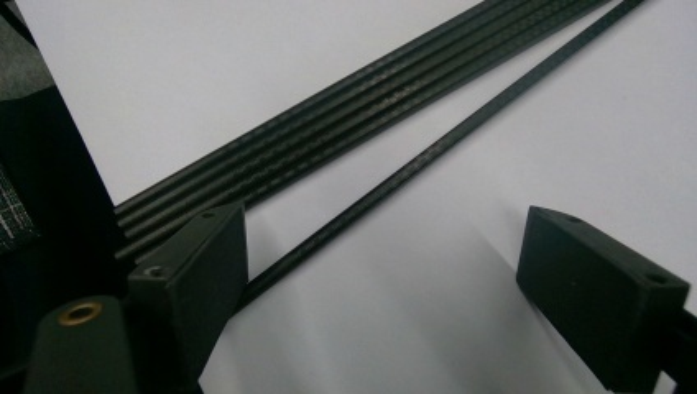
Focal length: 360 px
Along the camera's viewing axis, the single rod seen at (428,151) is 12 cm out.
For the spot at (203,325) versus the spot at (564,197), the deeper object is the spot at (564,197).
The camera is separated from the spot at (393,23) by 15 cm.
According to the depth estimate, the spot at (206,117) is 13 cm from the camera.
